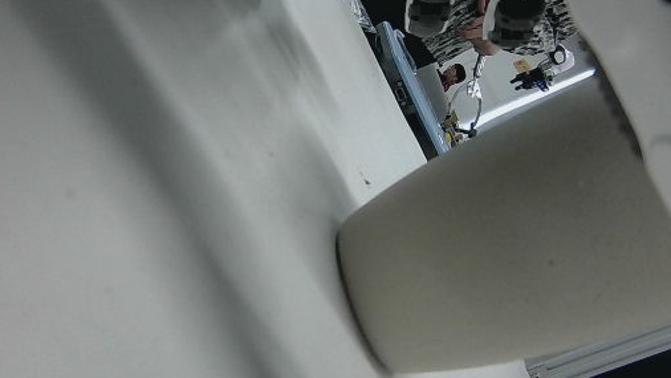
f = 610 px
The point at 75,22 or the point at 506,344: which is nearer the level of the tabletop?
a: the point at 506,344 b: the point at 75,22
b
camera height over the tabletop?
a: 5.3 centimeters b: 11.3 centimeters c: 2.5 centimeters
a
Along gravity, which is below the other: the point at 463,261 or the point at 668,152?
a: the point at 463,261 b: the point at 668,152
a
